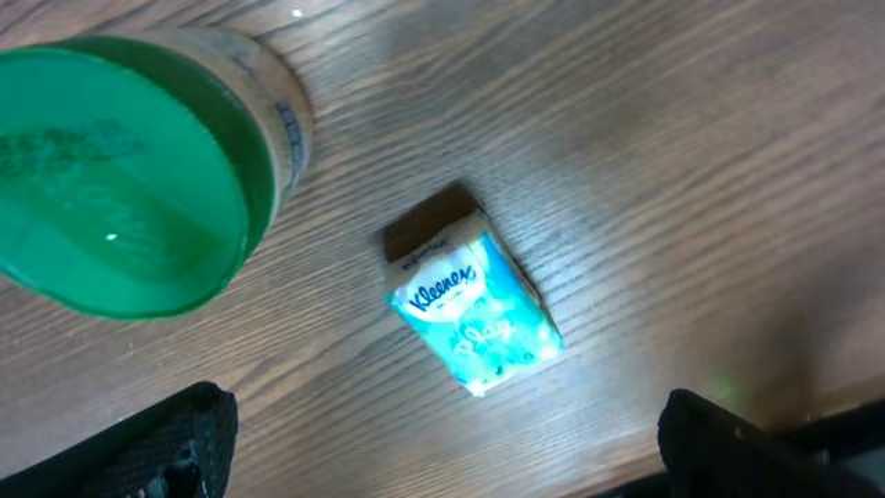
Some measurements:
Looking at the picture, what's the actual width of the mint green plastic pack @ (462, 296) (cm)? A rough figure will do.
5
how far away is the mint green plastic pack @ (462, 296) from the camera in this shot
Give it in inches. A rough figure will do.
7
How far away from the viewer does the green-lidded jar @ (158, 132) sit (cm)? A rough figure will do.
9
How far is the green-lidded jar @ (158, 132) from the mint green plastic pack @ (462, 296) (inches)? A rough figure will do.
5
